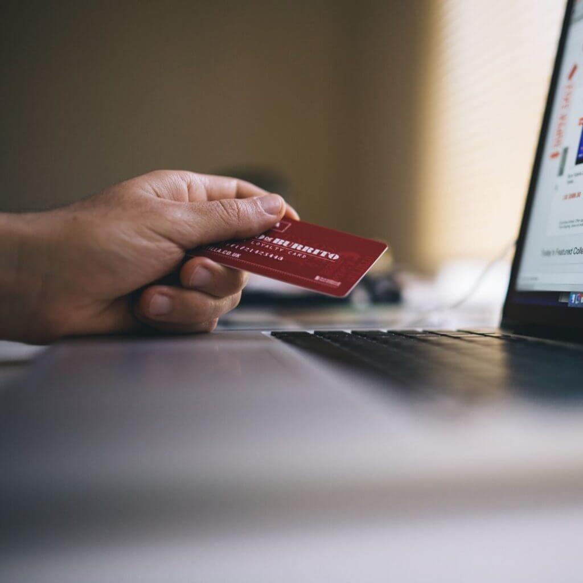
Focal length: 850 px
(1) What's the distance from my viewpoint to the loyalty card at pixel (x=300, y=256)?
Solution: About 32.6 centimeters.
